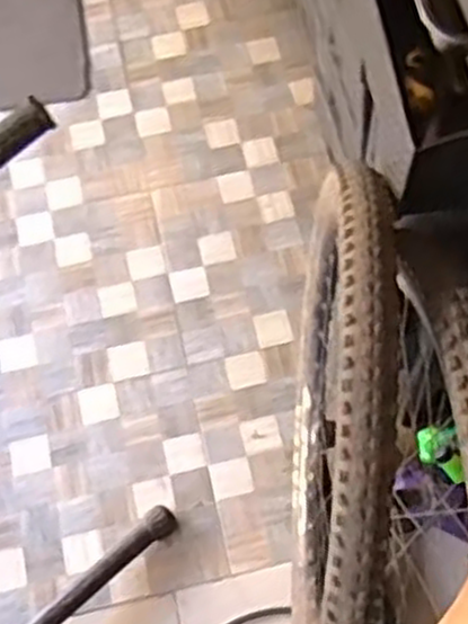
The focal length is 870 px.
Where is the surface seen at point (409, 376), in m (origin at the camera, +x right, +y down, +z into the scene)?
(0.282, 0.104, 1.377)

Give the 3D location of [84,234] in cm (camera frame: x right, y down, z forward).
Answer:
(-28.5, -14.2, 178.3)

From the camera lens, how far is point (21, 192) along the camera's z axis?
183.6cm

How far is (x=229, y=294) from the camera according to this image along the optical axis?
1.68 meters

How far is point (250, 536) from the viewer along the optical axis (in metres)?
1.44

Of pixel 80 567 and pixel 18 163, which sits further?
pixel 18 163

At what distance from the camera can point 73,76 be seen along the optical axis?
1976 millimetres

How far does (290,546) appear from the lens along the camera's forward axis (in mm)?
1401

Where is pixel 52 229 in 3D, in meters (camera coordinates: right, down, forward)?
(-0.348, -0.154, 1.805)

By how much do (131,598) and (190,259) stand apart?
66.3 centimetres

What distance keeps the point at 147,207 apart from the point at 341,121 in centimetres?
43.6

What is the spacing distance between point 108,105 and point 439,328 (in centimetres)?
125.0

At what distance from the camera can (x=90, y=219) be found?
5.936 feet

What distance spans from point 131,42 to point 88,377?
79.9cm

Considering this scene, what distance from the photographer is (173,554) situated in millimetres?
1450

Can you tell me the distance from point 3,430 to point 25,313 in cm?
23.4

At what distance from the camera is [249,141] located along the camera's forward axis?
1.87m

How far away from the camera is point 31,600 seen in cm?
144.8

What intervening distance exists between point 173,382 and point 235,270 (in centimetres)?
25.7
